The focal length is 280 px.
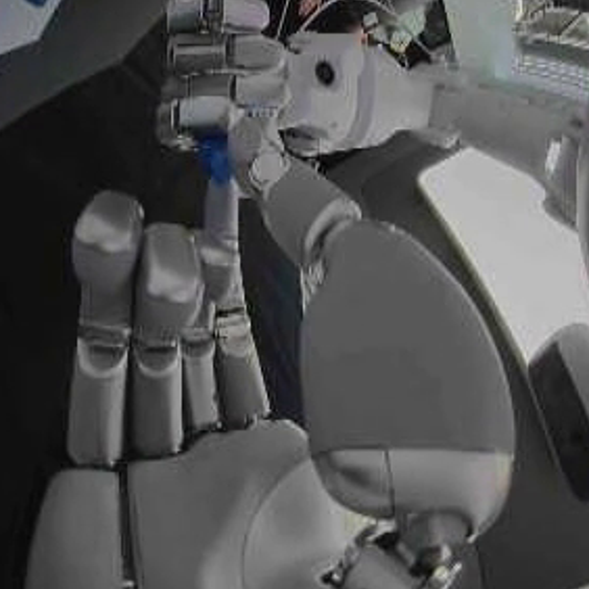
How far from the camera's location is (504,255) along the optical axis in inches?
61.28

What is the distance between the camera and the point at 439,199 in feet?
6.411

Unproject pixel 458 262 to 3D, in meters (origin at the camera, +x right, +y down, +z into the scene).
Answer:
(1.096, -0.154, 1.705)

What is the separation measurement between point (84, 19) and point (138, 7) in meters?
0.161

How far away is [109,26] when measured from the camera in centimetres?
31.0

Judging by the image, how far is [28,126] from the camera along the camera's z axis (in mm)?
483

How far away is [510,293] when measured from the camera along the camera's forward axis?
4.797 ft

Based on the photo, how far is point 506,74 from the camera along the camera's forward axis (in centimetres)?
199.3

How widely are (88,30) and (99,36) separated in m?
0.064

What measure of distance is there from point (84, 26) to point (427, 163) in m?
2.446

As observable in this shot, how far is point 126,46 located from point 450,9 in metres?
2.889

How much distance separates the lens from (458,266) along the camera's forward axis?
1.694 metres

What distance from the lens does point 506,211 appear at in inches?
64.88

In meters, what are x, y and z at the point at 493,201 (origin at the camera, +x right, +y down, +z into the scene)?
(1.462, -0.505, 1.722)

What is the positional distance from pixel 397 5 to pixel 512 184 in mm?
1445

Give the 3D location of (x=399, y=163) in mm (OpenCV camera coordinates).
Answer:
(954, -914, 2308)

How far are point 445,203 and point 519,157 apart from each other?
189.5 centimetres

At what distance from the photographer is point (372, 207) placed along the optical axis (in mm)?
2257
